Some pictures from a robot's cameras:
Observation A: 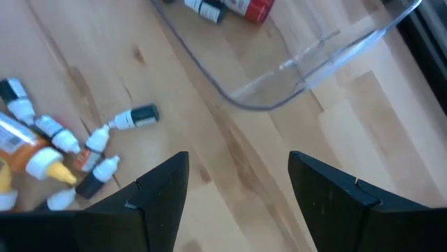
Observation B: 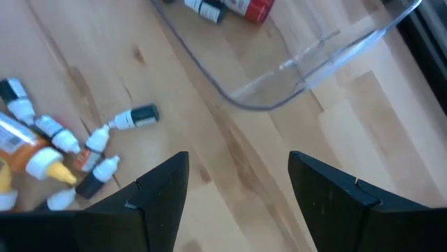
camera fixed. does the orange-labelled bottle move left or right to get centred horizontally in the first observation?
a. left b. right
b
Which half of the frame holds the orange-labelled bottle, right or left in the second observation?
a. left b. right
a
